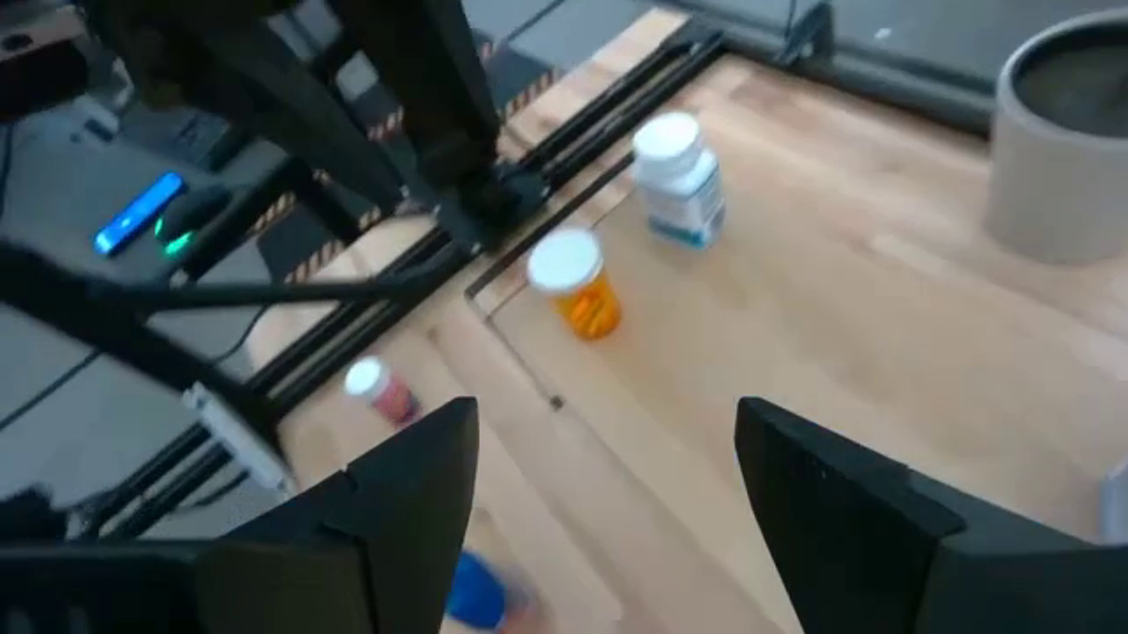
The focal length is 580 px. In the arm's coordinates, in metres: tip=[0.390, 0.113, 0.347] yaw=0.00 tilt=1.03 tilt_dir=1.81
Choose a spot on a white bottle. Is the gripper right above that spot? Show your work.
White bottle: at (675, 161)
Where the gripper would land: (750, 605)
Gap right in the image ≈ 0.010 m (measured in the arm's xy plane; from this camera angle, the point appears left of the landing spot)
Gap up in the image ≈ 0.227 m
Image right, in the arm's axes = (cos(yaw), sin(yaw)) = (cos(0.00), sin(0.00)) = (1.000, 0.000)
Image up, in the arm's axes = (-sin(yaw), cos(yaw)) = (0.000, 1.000)
Move = gap right × image right + gap up × image up = 0.010 × (1.000, 0.000) + 0.227 × (0.000, 1.000) = (0.010, 0.227) m
Target = tip + move = (0.390, 0.113) + (0.010, 0.227) = (0.400, 0.340) m
Distance to move = √(0.010² + 0.227²) = 0.227 m
Lined up (within 0.02 m)? 0.227 ≥ 0.02, so no
